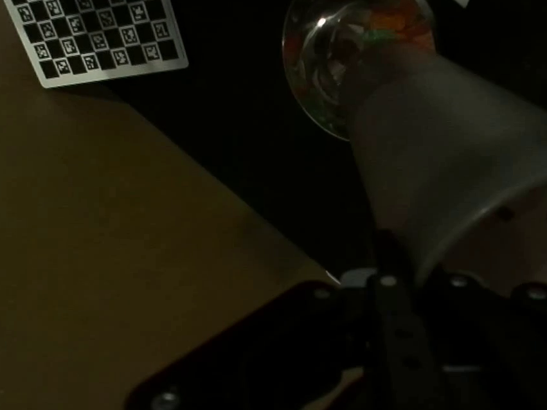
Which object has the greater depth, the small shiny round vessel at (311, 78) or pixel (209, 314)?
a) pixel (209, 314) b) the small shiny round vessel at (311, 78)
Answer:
a) pixel (209, 314)
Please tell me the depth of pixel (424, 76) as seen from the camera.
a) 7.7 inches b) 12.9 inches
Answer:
a) 7.7 inches
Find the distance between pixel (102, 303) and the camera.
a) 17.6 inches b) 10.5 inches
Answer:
a) 17.6 inches
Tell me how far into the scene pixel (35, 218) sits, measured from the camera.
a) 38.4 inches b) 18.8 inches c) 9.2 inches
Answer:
b) 18.8 inches
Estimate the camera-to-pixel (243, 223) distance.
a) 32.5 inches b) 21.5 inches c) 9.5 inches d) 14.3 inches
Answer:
b) 21.5 inches
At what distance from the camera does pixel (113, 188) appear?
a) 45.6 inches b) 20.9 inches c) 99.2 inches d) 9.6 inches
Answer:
b) 20.9 inches
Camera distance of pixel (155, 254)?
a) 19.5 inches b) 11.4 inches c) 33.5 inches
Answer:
a) 19.5 inches
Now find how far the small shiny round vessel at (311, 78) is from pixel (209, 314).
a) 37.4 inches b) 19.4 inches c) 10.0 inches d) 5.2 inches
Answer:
c) 10.0 inches
